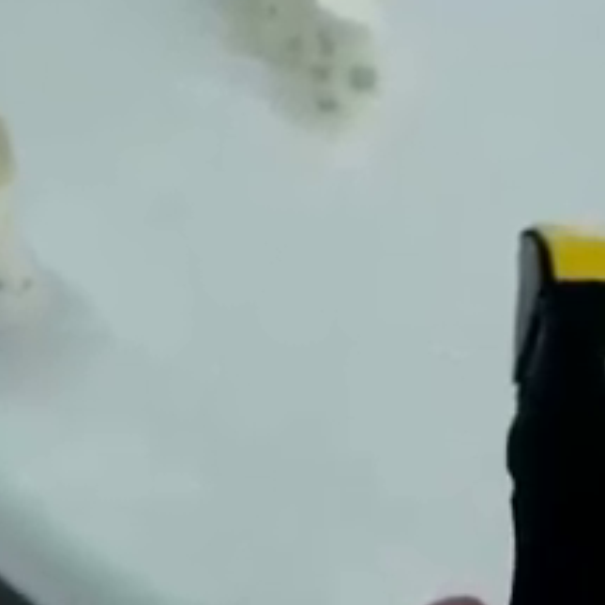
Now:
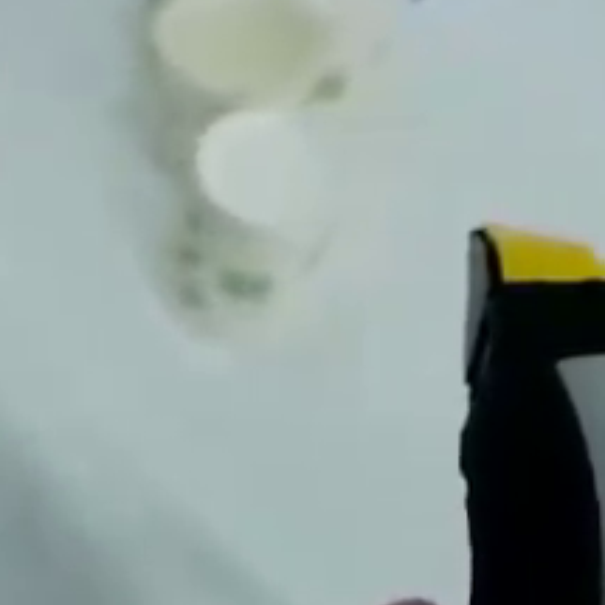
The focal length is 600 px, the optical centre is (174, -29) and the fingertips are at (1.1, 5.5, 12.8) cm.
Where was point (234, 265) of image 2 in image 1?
[357, 61]
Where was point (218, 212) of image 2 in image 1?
[341, 23]
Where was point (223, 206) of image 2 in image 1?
[344, 17]
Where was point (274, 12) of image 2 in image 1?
out of view
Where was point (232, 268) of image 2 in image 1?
[356, 65]
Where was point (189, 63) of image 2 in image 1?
out of view
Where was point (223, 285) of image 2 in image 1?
[350, 83]
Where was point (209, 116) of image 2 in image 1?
out of view
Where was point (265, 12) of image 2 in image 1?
out of view
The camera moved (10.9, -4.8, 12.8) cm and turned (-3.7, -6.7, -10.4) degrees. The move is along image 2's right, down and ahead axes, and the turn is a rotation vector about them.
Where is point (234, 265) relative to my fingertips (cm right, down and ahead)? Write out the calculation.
Same point in image 1: (357, 61)
Lens distortion: too large to triangulate
Depth by eye ≈ 18.6 cm
Right of the camera ≈ 2.1 cm
Down from the camera ≈ 10.0 cm
Offset = (right, down, depth) - fingertips = (2.1, 10.0, 18.6) - (1.1, 5.5, 12.8) = (1.0, 4.5, 5.8) cm
Would the fingertips close on that exact spot? no
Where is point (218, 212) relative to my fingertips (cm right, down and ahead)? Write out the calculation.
Same point in image 1: (341, 23)
Lens distortion: large, but it has little effect on this depth
Without the rotation = (341, 23) rotated by (3.7, 6.7, 10.4) degrees = (409, 22)
Disparity in x = 409 - 218 = 191 px
Pixels from centre = 409 - 174 = 235 px
Depth = (focal length * move right - pixels from centre * move ahead) / disparity = (600 * 10.9 - 235 * 12.8) / 191 = (6540 - 3008) / 191 = 3532 / 191 = 18.5 cm
Right of the camera ≈ 1.4 cm
Down from the camera ≈ 7.9 cm
Offset = (right, down, depth) - fingertips = (1.4, 7.9, 18.5) - (1.1, 5.5, 12.8) = (0.3, 2.4, 5.7) cm
Would the fingertips close on that exact spot? no
